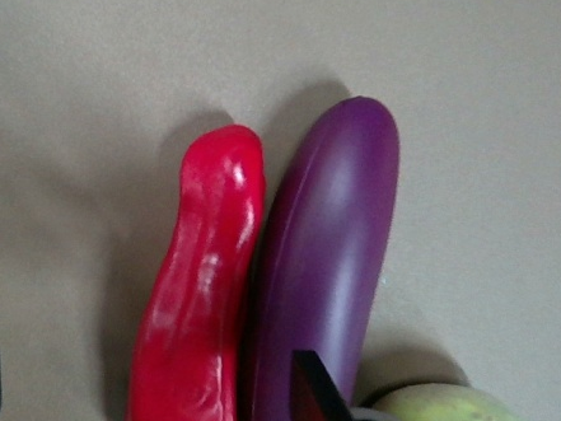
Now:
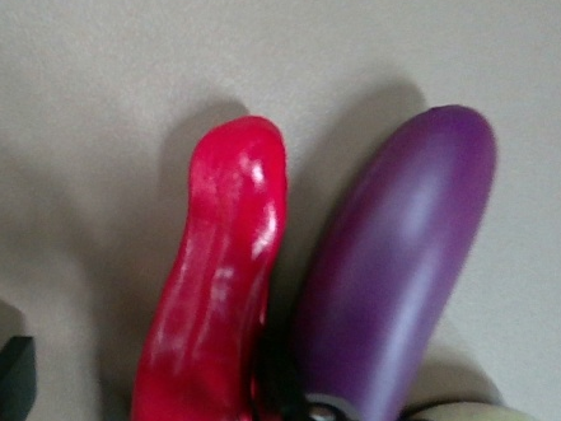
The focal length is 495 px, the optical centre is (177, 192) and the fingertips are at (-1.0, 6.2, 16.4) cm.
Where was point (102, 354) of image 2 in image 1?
[103, 332]
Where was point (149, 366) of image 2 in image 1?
[145, 341]
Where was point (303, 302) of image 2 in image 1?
[262, 281]
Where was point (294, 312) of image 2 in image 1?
[255, 289]
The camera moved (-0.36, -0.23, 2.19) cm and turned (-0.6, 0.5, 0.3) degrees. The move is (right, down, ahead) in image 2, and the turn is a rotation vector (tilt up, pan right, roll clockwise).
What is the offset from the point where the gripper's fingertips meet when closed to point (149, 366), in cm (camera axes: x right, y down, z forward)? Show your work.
In image 1: (145, 341)
Lens distortion: small
Corrected for the turn = (145, 341) rotated by (0.6, -0.5, -0.3) degrees = (142, 336)
Disparity in y = 336 − 366 = -30 px
Pixels from centre = 336 − 192 = 144 px
Depth = (focal length × move down − pixels from centre × move ahead) ÷ disparity = (495 × (-0.23) − 144 × 2.19) ÷ (-30) = (-113.85 − 315.36) ÷ (-30) = -429.21 ÷ (-30) = 14.3 cm
Right of the camera = (x − centre x) × depth ÷ focal length = (149 − 177) × 14.3 ÷ 495 = -0.8 cm
Down from the camera = (y − centre y) × depth ÷ focal length = (366 − 192) × 14.3 ÷ 495 = 5.0 cm
Offset = (right, down, depth) − fingertips = (-0.8, 5.0, 14.3) − (-1.0, 6.2, 16.4) = (0.2, -1.2, -2.1) cm
Between the fingers? maybe
